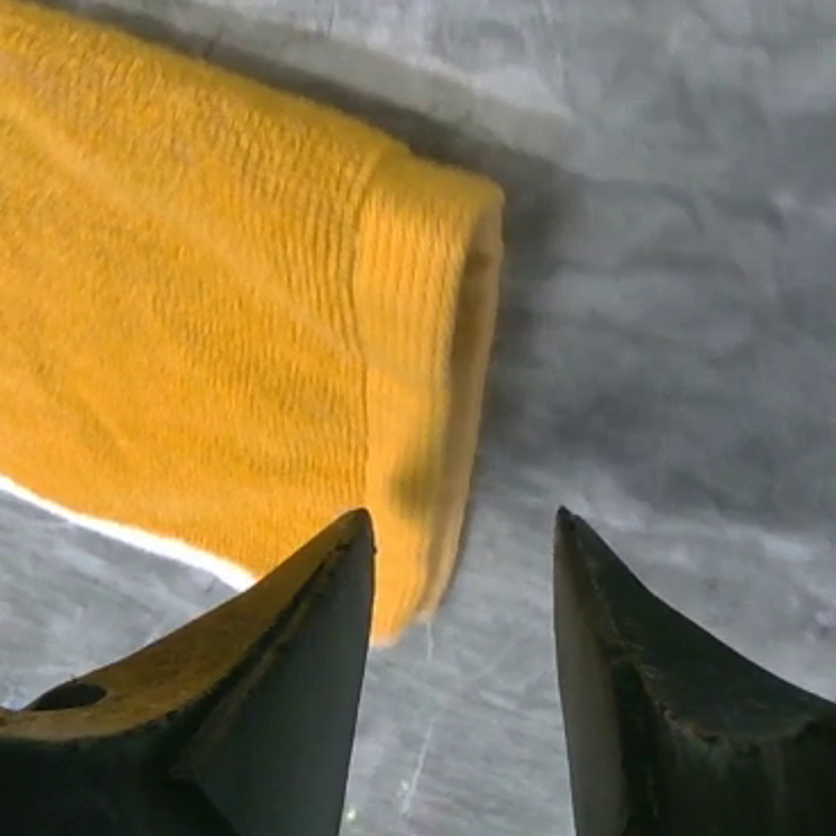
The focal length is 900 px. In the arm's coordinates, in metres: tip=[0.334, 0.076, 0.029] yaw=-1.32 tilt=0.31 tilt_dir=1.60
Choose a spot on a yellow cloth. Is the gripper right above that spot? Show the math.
Yellow cloth: at (60, 256)
Going straight down, the gripper lands at: (483, 480)
Gap right in the image ≈ -0.070 m
Gap up in the image ≈ 0.036 m
Image right, in the arm's axes = (cos(yaw), sin(yaw)) = (cos(-1.32), sin(-1.32)) = (0.248, -0.969)
Image up, in the arm's axes = (-sin(yaw), cos(yaw)) = (0.969, 0.248)
Move = gap right × image right + gap up × image up = -0.070 × (0.248, -0.969) + 0.036 × (0.969, 0.248) = (0.018, 0.077) m
Goal = tip + move = (0.334, 0.076) + (0.018, 0.077) = (0.352, 0.153) m
Distance to move = √(0.018² + 0.077²) = 0.079 m
Lined up (within 0.02 m)? 0.079 ≥ 0.02, so no
